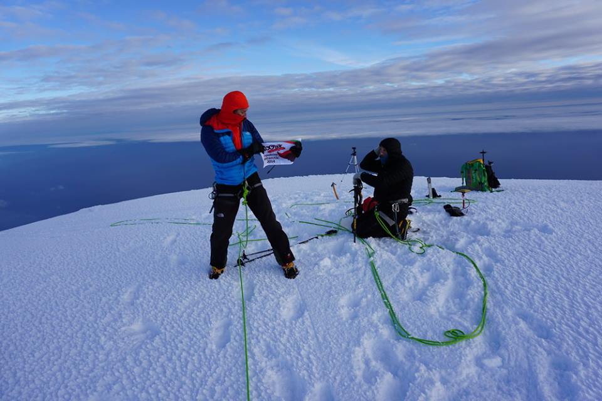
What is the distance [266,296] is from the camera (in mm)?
3389

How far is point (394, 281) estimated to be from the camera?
3496mm

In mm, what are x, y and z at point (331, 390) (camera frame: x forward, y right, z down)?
(2326, 228, 1420)

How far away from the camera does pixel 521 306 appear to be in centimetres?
289

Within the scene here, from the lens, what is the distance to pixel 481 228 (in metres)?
4.61

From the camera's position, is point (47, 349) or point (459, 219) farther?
point (459, 219)

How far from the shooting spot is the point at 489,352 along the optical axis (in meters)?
2.50

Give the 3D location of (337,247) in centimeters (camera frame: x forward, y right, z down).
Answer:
(446, 53, 67)

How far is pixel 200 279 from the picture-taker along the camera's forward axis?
151 inches

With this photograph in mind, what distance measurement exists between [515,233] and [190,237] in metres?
4.94

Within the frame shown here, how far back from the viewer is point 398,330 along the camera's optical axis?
110 inches

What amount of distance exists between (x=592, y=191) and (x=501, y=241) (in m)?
3.69

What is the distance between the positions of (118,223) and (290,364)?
560 centimetres

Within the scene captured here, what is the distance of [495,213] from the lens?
16.6ft

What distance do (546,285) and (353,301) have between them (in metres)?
1.93

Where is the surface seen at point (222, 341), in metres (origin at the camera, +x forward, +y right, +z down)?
(2.84, -0.72, 1.29)

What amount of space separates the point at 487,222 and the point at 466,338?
262cm

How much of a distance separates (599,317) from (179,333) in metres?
3.70

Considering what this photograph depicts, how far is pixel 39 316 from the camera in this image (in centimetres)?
332

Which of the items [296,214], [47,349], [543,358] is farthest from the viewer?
[296,214]

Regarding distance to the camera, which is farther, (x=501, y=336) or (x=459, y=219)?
(x=459, y=219)

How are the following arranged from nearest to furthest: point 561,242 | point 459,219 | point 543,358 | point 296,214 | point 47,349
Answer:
point 543,358
point 47,349
point 561,242
point 459,219
point 296,214

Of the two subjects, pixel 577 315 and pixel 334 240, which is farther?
pixel 334 240
